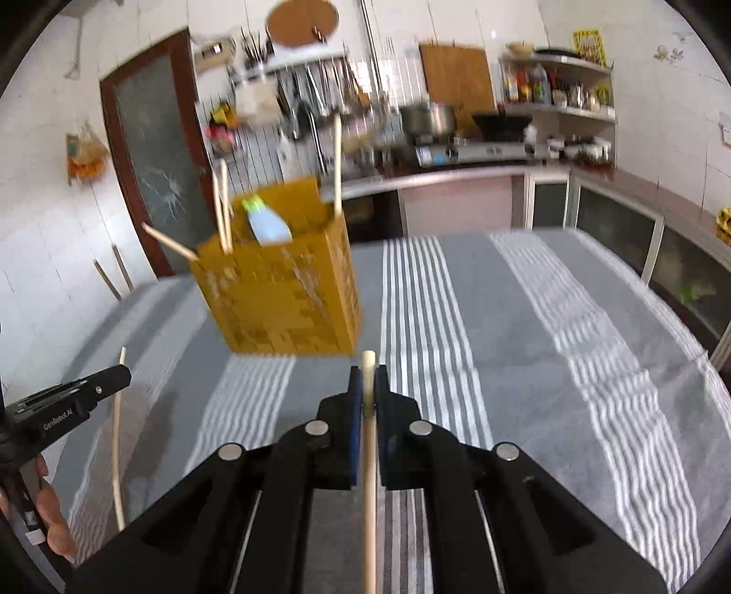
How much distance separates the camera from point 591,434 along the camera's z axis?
0.15 meters

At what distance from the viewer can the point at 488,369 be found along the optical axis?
0.23 metres

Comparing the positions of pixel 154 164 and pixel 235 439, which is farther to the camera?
pixel 154 164

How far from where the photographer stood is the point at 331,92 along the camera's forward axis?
42.91 inches

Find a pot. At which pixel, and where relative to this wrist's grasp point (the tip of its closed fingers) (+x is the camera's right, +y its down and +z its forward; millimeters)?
(430, 119), offset (256, -770, 825)

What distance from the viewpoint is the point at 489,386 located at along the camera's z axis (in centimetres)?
21.6

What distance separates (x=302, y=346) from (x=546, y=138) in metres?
2.08

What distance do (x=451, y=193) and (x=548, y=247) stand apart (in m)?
0.72

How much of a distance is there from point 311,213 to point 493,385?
0.794ft

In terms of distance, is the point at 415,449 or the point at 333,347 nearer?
the point at 415,449

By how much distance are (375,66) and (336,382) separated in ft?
4.92

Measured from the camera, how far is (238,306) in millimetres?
264

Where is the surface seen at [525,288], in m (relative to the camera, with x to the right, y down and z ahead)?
(0.197, -0.015, 0.310)

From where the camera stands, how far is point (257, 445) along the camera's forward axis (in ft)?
0.67

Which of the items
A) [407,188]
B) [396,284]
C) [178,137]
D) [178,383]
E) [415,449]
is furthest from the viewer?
[178,137]

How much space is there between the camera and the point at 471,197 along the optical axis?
1048 millimetres

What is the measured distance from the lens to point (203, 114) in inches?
40.59

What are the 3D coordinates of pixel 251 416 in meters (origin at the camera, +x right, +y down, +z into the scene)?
(-0.107, 0.109, 0.230)
